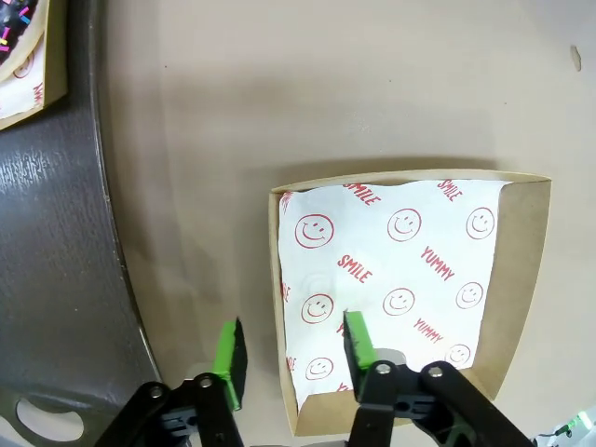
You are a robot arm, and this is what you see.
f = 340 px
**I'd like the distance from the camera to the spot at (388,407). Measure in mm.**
78 millimetres

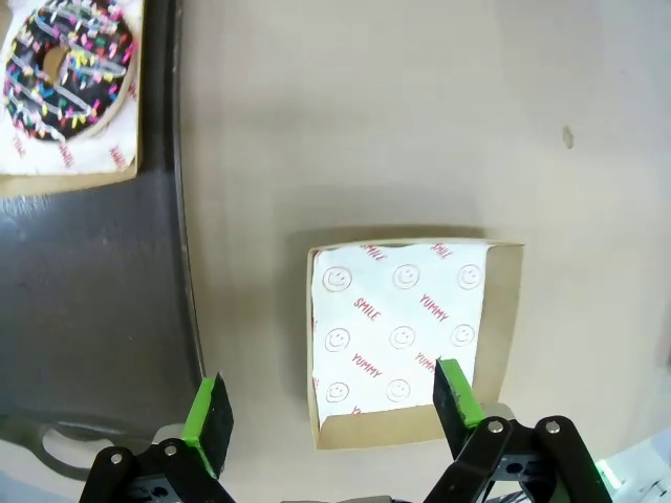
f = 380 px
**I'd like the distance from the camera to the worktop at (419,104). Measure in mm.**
213 millimetres

